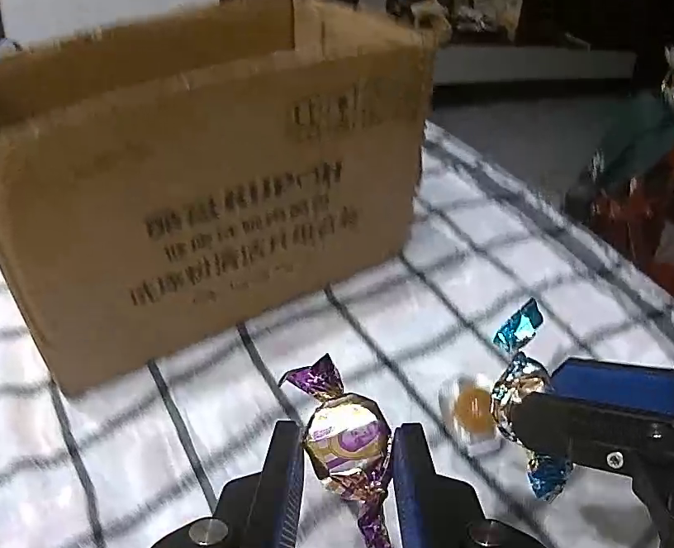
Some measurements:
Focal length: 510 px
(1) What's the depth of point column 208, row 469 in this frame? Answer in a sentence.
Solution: The camera is separated from point column 208, row 469 by 220 mm.
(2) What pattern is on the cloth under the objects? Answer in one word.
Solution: Checkered
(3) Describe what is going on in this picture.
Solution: A gripper with dark jaws has a shiny purple and gold wrapped candy between its tips, above a white cloth with dark grid lines. A blue-wrapped candy and a small clear item with an orange center are to the right, partly near another dark piece of equipment. A brown open cardboard box with printed text stands behind them.
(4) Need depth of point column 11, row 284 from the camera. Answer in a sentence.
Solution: In this image, the depth of point column 11, row 284 is roughly 186 mm.
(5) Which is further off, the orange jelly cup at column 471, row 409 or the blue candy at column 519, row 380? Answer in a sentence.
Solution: Between the orange jelly cup at column 471, row 409 and the blue candy at column 519, row 380, the more distant from the lens is the orange jelly cup.
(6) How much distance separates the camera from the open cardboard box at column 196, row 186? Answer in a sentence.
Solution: As far as I can tell, the open cardboard box at column 196, row 186 is 215 mm from the camera.
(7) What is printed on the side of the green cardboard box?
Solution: The cardboard box is brown, not green, and it has dark printed text on its side.
